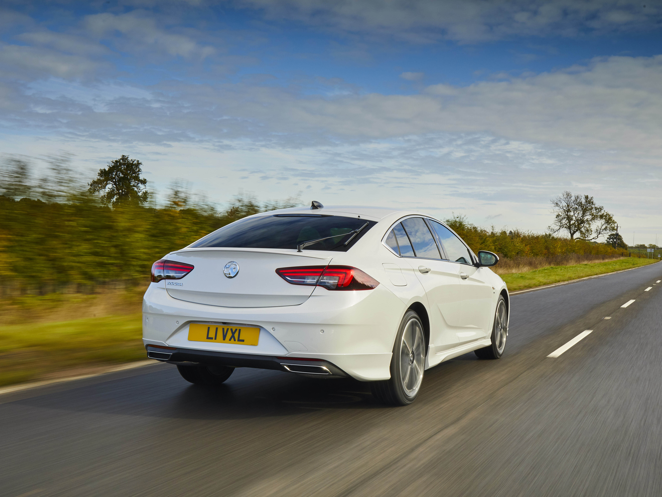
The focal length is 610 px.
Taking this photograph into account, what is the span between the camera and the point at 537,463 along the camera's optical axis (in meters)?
3.59

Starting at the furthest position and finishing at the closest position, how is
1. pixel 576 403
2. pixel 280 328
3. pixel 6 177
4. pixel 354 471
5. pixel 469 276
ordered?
1. pixel 6 177
2. pixel 469 276
3. pixel 576 403
4. pixel 280 328
5. pixel 354 471

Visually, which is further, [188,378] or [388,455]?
[188,378]

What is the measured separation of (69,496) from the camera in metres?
3.01

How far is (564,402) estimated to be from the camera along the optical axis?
5097 millimetres

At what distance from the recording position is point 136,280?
40.2 feet

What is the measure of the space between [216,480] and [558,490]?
1795 mm

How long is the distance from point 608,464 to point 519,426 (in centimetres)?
82

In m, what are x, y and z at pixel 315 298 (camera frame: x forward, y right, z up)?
(4.19, -0.11, -0.34)

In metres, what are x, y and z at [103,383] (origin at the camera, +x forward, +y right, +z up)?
(5.56, -2.06, -1.22)

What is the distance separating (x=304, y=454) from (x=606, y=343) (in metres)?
6.29

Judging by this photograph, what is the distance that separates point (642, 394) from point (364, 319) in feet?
9.56

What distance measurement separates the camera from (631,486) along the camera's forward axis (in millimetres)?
3238

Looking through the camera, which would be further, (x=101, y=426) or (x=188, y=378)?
(x=188, y=378)

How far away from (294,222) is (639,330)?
7.42 m

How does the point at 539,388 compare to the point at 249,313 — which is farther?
the point at 539,388

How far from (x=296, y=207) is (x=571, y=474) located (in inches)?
131

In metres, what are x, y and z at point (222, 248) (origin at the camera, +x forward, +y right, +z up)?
(4.61, -0.81, 0.00)

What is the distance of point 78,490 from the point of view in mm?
3090

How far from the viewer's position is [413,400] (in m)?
5.04

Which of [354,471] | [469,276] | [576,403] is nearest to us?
[354,471]

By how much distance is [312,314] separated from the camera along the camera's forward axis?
13.6ft

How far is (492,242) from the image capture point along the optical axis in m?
34.9
